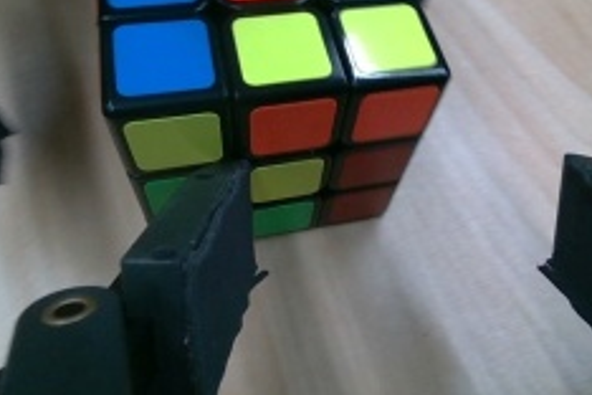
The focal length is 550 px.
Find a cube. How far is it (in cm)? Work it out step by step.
Location: (271, 59)
Edge pixels: (103, 64), (439, 49)
Size in the image = sqrt((439 - 103)**2 + (64 - 49)**2) = 336 px
Actual size ~ 4.7 cm
Distance from the camera = focal length * actual size / size in the image = 550 * 4.7 / 336 = 7.7 cm
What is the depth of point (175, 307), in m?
0.06
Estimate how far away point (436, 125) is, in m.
0.16
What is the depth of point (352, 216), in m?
0.13
